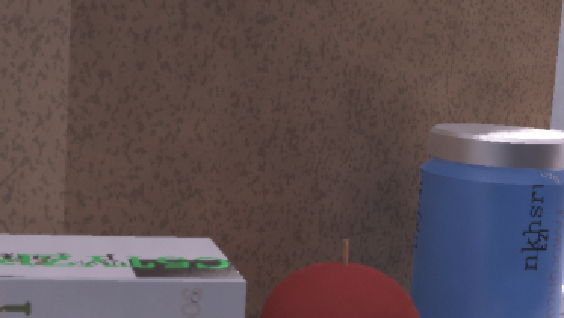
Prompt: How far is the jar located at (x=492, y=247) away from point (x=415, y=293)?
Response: 49 mm

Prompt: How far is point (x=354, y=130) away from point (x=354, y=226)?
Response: 47 mm

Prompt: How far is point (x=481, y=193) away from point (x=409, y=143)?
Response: 76 mm

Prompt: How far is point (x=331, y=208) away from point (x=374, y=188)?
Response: 36 mm

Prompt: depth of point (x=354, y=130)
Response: 547 mm

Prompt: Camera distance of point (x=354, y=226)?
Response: 558 mm

